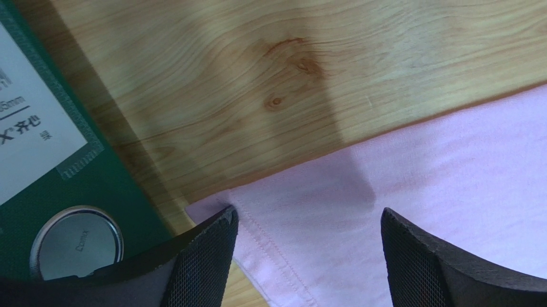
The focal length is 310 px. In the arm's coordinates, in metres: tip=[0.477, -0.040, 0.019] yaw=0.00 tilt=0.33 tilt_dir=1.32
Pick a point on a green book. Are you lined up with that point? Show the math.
Green book: pixel (64, 174)
Going straight down, the gripper lands at: (306, 205)
Offset right in the image ~ -0.075 m
Offset up in the image ~ 0.046 m
Image right, in the arm's axes = (cos(yaw), sin(yaw)) = (cos(0.00), sin(0.00)) = (1.000, 0.000)
Image up, in the arm's axes = (-sin(yaw), cos(yaw)) = (0.000, 1.000)
Move = offset right * image right + offset up * image up = -0.075 * (1.000, 0.000) + 0.046 * (0.000, 1.000) = (-0.075, 0.046) m
Goal = tip + move = (0.477, -0.040) + (-0.075, 0.046) = (0.402, 0.006) m
Distance to move = sqrt((-0.075)**2 + 0.046**2) = 0.088 m
Lined up (within 0.02 m)? 0.088 >= 0.02, so no
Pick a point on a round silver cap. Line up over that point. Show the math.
Round silver cap: pixel (77, 246)
Going straight down, the gripper lands at: (306, 205)
Offset right in the image ~ -0.073 m
Offset up in the image ~ 0.027 m, ignoring height (the point only appears below the landing spot because of the viewpoint)
Image right, in the arm's axes = (cos(yaw), sin(yaw)) = (cos(0.00), sin(0.00)) = (1.000, 0.000)
Image up, in the arm's axes = (-sin(yaw), cos(yaw)) = (0.000, 1.000)
Move = offset right * image right + offset up * image up = -0.073 * (1.000, 0.000) + 0.027 * (0.000, 1.000) = (-0.073, 0.027) m
Goal = tip + move = (0.477, -0.040) + (-0.073, 0.027) = (0.404, -0.013) m
Distance to move = sqrt((-0.073)**2 + 0.027**2) = 0.078 m
Lined up before moving (within 0.02 m)? 0.078 >= 0.02, so no
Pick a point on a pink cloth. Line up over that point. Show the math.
Pink cloth: pixel (492, 172)
Going straight down, the gripper lands at: (306, 205)
Offset right in the image ~ 0.095 m
Offset up in the image ~ 0.014 m
Image right, in the arm's axes = (cos(yaw), sin(yaw)) = (cos(0.00), sin(0.00)) = (1.000, 0.000)
Image up, in the arm's axes = (-sin(yaw), cos(yaw)) = (0.000, 1.000)
Move = offset right * image right + offset up * image up = 0.095 * (1.000, 0.000) + 0.014 * (0.000, 1.000) = (0.095, 0.014) m
Goal = tip + move = (0.477, -0.040) + (0.095, 0.014) = (0.572, -0.026) m
Distance to move = sqrt(0.095**2 + 0.014**2) = 0.096 m
Lined up before moving (within 0.02 m)? 0.096 >= 0.02, so no
